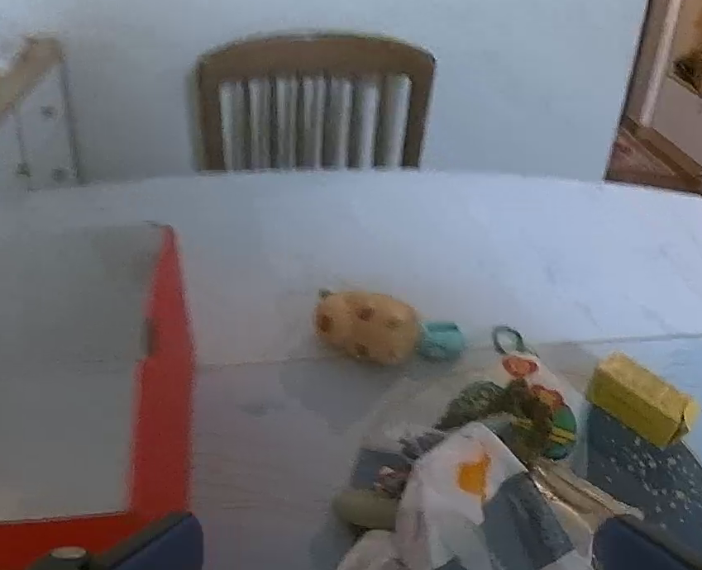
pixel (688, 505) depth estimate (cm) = 33.7
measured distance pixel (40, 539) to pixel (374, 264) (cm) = 38.0
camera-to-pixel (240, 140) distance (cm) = 120.8
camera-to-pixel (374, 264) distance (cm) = 53.8
